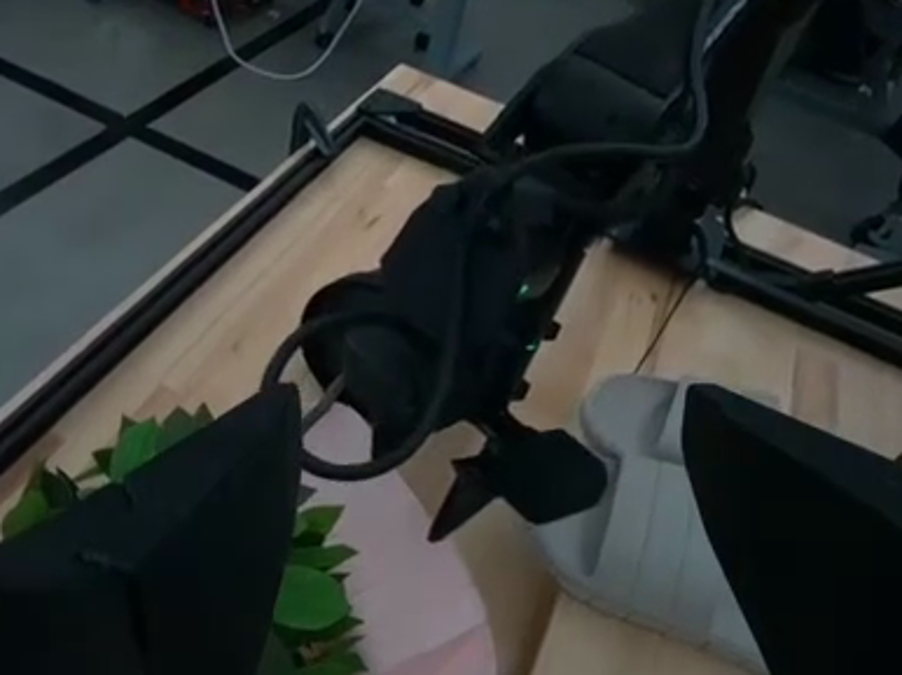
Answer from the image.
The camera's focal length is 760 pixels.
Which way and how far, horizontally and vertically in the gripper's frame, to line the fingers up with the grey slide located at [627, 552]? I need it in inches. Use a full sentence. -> To center the grey slide located at [627, 552] on the tool axis, the gripper moves 4.4 inches to the right and 10.0 inches down.
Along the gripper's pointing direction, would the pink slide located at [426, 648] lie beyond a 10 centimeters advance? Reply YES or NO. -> YES.
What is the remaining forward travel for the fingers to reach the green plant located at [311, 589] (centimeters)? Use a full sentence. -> The green plant located at [311, 589] lies ahead of the gripper tips, along the gripper axis, by 17.1 centimeters.
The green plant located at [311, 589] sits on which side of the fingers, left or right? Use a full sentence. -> To grasp the green plant located at [311, 589], the jaws have to slide left.
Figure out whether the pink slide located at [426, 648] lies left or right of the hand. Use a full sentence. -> To grasp the pink slide located at [426, 648], the jaws have to slide left.
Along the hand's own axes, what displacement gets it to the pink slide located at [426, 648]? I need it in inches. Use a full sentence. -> The hand-frame displacement from the fingertips to the pink slide located at [426, 648] is 0.5 inches to the left, 11.6 inches down and 9.9 inches forward.
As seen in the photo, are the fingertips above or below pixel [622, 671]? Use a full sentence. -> In the photo, the fingertips are above pixel [622, 671].
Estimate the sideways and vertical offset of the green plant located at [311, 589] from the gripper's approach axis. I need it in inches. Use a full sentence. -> The in-plane displacement from the gripper axis to the green plant located at [311, 589] amounts to 2.4 inches to the left and 7.1 inches down.
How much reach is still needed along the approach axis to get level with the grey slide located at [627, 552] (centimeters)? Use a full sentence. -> Counting only the direction the gripper points, the grey slide located at [627, 552] is ahead of the jaw tips by 28.9 centimeters.
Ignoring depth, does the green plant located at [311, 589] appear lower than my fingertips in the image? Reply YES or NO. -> YES.
